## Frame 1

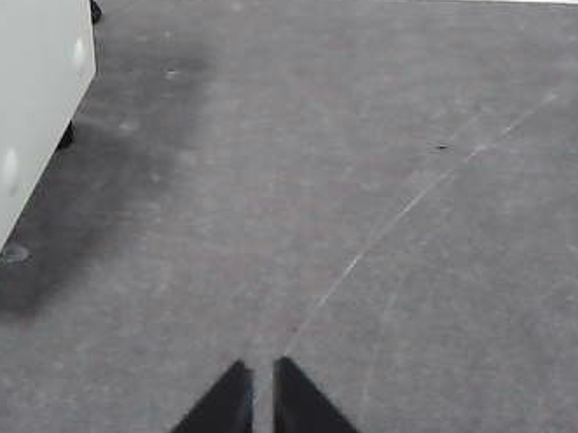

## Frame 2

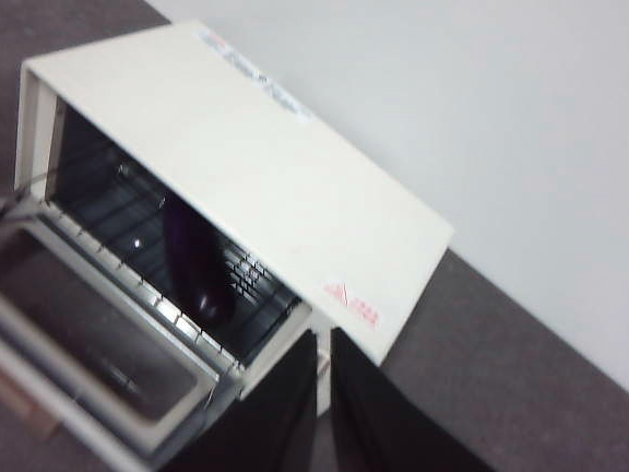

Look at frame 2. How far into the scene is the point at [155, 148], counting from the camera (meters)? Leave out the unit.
0.385
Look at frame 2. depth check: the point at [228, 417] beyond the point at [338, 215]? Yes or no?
No.
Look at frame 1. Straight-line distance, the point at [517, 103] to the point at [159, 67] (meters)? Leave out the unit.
0.237
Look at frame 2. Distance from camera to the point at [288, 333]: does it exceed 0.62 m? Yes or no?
No.
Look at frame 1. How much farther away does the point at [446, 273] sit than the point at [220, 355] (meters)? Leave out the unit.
0.050
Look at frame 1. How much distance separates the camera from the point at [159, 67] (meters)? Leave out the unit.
0.532
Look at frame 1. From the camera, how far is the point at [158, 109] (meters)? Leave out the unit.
0.480
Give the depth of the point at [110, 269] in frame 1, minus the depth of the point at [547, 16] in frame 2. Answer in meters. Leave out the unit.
-0.226
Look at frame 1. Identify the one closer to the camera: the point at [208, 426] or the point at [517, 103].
point at [208, 426]
